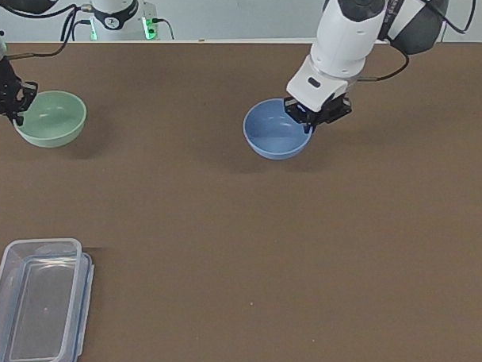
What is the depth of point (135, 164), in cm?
103.1
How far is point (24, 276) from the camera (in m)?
0.867
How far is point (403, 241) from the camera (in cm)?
94.1
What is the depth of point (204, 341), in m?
0.827
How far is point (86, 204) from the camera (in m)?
0.974
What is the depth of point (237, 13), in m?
1.958
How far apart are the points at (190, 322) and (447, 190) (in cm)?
57.2
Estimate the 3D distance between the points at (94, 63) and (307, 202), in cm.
63.2
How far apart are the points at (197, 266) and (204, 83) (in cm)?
45.4
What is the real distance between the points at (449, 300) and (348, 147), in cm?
36.5
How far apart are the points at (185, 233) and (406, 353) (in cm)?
44.9
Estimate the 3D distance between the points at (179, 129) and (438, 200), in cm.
57.1
